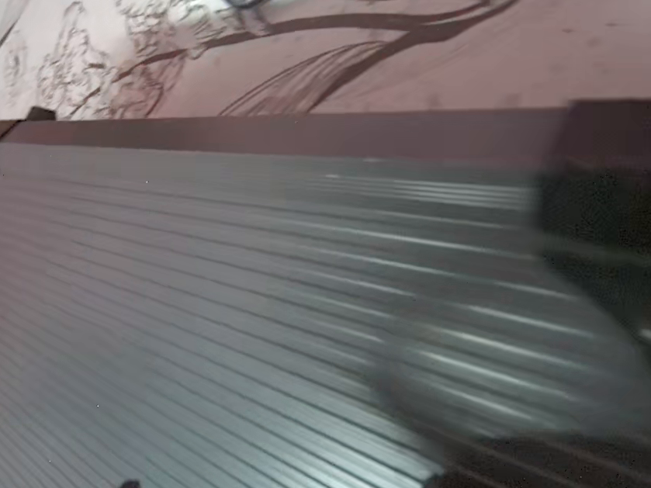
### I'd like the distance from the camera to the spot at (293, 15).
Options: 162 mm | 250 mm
250 mm

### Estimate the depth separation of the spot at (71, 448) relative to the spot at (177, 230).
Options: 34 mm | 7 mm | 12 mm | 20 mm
34 mm

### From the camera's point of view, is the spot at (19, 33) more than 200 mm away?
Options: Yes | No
Yes

